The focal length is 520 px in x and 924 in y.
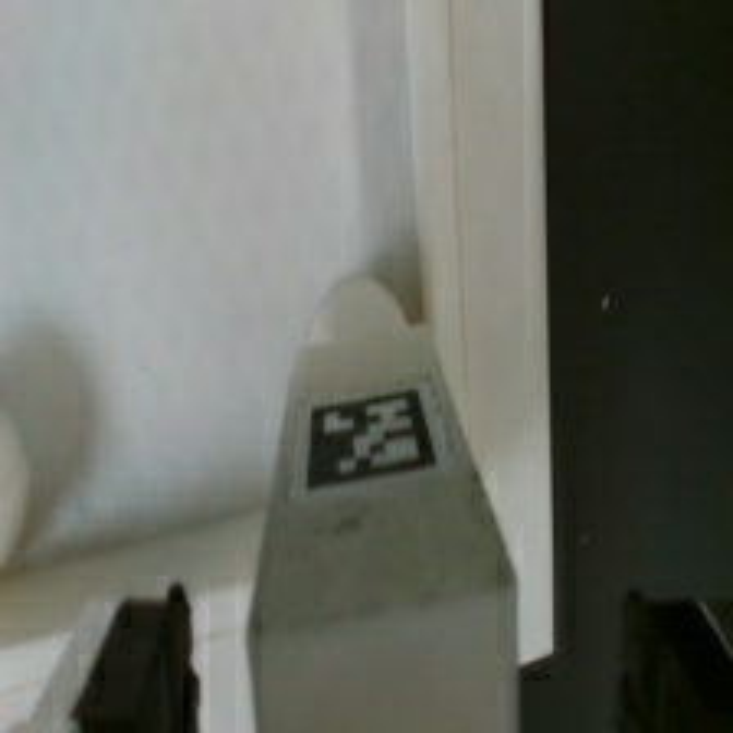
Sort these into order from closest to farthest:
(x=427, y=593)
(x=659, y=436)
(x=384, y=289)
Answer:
1. (x=427, y=593)
2. (x=384, y=289)
3. (x=659, y=436)

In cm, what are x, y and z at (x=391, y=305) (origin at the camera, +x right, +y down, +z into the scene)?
(0.5, -0.9, 14.4)

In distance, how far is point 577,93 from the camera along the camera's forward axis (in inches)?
5.73

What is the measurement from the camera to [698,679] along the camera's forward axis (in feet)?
0.231

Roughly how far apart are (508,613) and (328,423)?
0.041 m

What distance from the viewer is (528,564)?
5.39 inches

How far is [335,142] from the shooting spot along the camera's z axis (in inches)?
5.57

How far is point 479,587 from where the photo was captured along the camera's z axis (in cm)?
6.0

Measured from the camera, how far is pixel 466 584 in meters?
0.061

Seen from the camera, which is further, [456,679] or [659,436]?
[659,436]

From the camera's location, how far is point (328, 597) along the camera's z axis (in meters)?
0.062

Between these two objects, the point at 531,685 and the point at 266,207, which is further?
the point at 531,685

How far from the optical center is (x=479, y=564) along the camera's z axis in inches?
2.48

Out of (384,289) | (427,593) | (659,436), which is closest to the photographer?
(427,593)

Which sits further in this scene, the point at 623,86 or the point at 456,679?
the point at 623,86

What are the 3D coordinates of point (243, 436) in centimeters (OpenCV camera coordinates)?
(-3.8, 1.3, 15.2)

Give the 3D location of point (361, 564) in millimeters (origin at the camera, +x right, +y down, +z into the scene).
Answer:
(-1, 15, 65)

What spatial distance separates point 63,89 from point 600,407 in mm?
161

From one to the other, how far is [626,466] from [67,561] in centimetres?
17.2

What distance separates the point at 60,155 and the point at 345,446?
0.331 feet

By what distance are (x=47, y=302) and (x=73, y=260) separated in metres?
0.010

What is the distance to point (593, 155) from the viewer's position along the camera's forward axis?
149 mm
